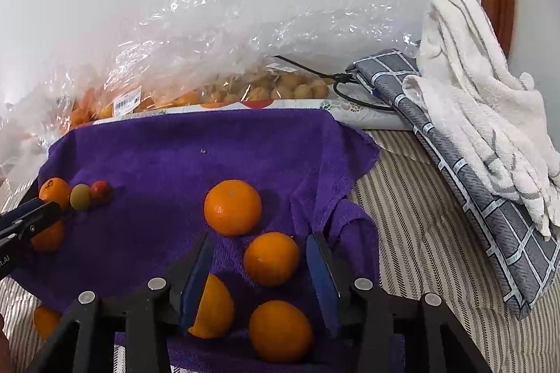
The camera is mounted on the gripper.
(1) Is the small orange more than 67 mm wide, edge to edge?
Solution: nope
